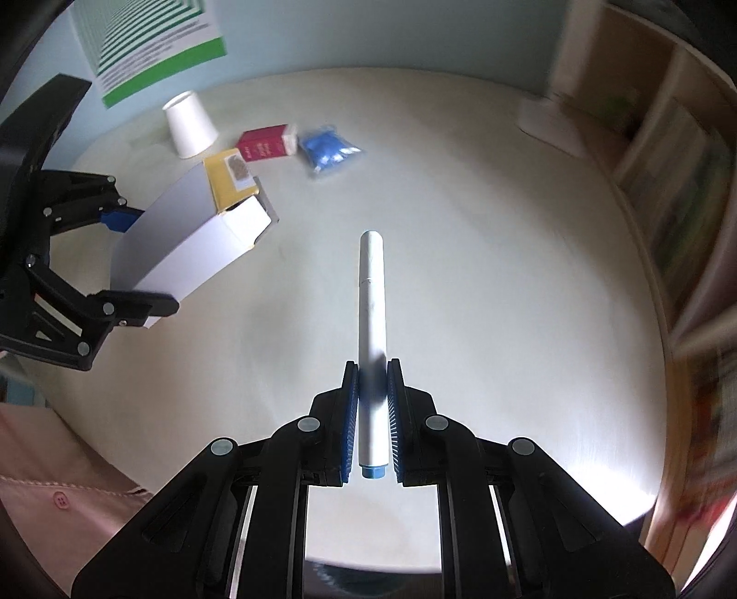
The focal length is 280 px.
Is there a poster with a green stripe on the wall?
Yes, there is.
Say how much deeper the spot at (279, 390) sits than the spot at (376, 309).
2.0 inches
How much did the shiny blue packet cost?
I can't tell from the photo.
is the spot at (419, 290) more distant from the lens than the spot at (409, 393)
yes
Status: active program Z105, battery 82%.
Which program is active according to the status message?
Program Z105.
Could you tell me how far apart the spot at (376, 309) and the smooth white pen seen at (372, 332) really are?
0.4 inches
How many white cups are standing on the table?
There is one white cup on the table.
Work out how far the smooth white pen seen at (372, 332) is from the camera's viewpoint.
4.8 inches
